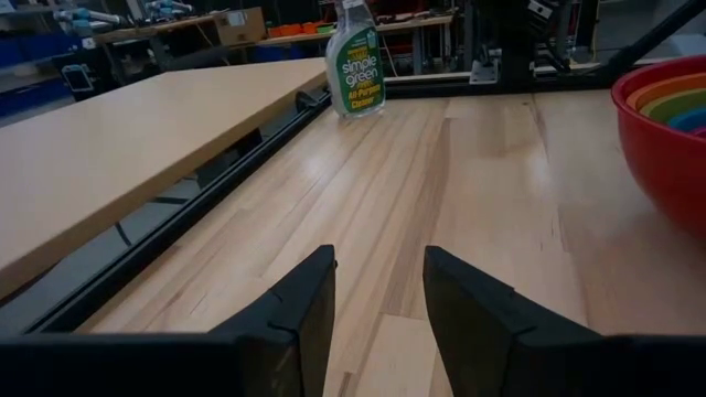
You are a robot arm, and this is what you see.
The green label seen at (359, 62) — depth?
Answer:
Approx. 0.634m.
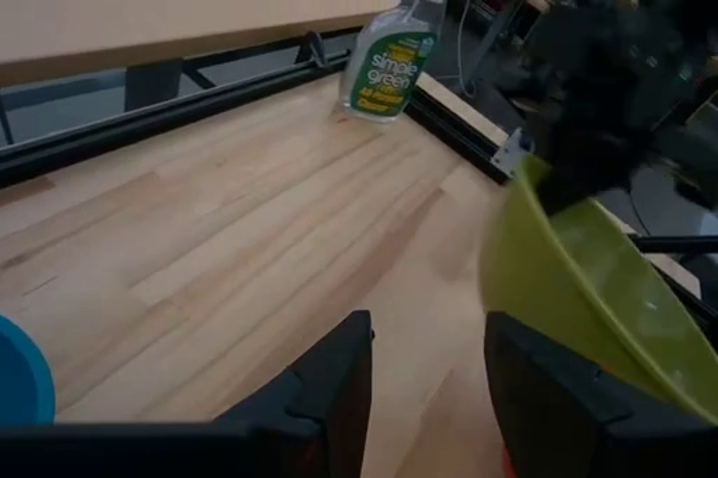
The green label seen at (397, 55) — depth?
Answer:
Approx. 0.620m.
